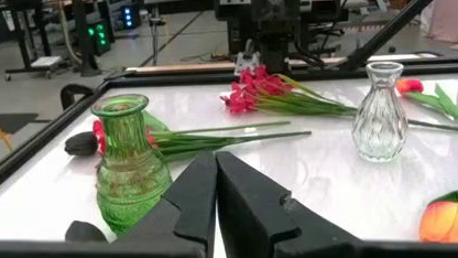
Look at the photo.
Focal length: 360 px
> Scanning the gripper right-to-left across the camera view, does it line up with the green vase after or before crossing where it is now?
[1] before [2] after
2
> Scanning the camera image from right to left, does the green vase show up earlier than the gripper?
[1] no [2] yes
1
